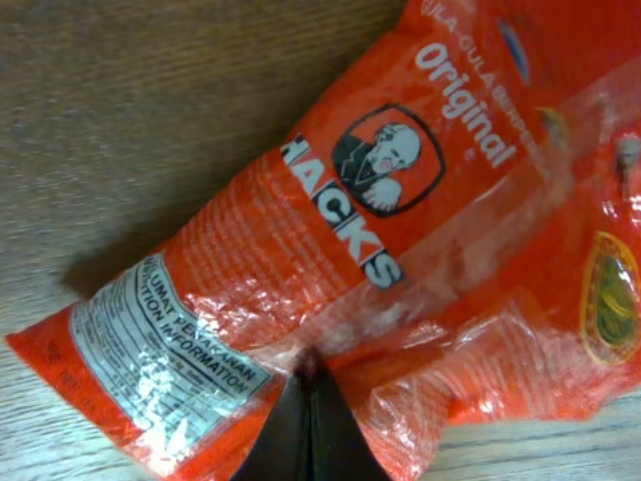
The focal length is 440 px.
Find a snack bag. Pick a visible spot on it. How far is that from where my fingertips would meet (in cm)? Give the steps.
Where the fingertips would meet: at (311, 394), depth ≈ 9.5 cm
Snack bag: at (445, 245), depth ≈ 9.0 cm
Forward = object depth - fingertip depth = 9.0 - 9.5 = -0.5 cm
Right of the fingertips ≈ 2.8 cm
Down from the fingertips ≈ -3.3 cm
Straight-line distance = √(forward² + right² + down²) = √((-0.5)² + 2.8² + (-3.3)²) = 4.4 cm
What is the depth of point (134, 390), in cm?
9.7
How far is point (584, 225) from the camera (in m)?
0.09
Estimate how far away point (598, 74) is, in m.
0.09
